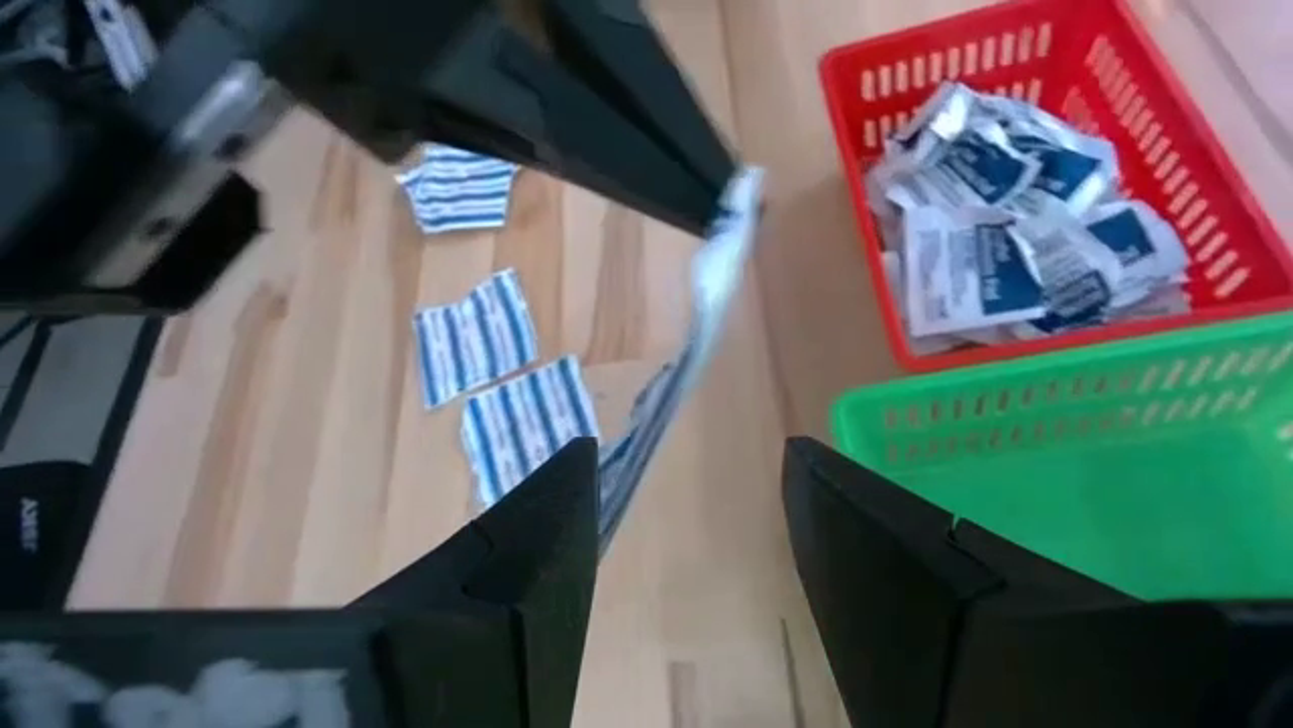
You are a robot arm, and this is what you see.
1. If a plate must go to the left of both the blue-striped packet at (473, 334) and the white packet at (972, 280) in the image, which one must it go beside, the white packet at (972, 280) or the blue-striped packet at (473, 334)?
the blue-striped packet
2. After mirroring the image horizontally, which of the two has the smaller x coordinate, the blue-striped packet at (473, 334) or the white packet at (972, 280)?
the white packet
